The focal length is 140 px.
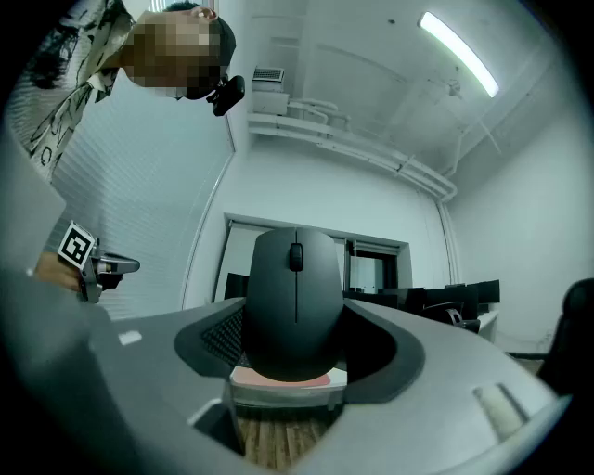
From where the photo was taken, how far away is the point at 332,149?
152.6 centimetres

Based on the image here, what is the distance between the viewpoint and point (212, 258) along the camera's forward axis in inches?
46.79

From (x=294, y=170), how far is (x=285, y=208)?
554 millimetres

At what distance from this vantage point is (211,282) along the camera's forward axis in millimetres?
1201

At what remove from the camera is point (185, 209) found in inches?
29.98

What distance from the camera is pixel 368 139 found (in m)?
1.339

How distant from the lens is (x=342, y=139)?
1.489 meters

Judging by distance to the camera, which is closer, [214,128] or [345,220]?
[214,128]

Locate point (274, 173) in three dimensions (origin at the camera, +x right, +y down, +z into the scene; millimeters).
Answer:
(-257, -686, 1540)

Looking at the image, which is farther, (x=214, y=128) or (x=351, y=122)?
(x=351, y=122)

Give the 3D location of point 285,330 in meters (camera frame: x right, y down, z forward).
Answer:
(-0.008, 0.067, 0.084)

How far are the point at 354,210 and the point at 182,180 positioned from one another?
1582 millimetres

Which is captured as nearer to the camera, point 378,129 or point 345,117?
point 345,117

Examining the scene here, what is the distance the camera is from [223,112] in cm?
22.7

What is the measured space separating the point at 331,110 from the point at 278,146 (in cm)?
82.0

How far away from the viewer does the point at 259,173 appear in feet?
4.982

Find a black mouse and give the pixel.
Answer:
[295,301]

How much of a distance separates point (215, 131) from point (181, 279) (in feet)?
3.714
